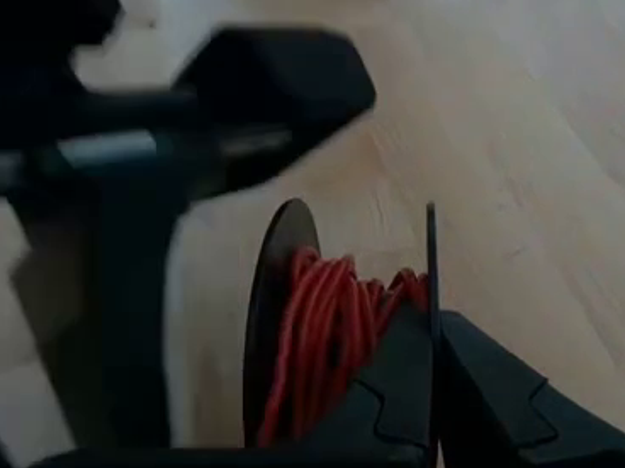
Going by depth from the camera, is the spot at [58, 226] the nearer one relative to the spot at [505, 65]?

Yes.

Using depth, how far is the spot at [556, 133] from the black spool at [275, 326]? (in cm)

~17.6 cm.

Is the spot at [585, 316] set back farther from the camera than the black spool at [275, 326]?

Yes.

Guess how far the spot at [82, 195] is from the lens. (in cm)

~9.8 cm.

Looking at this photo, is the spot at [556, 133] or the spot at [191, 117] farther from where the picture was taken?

The spot at [556, 133].

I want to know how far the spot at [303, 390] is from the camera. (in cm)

~10.2 cm.

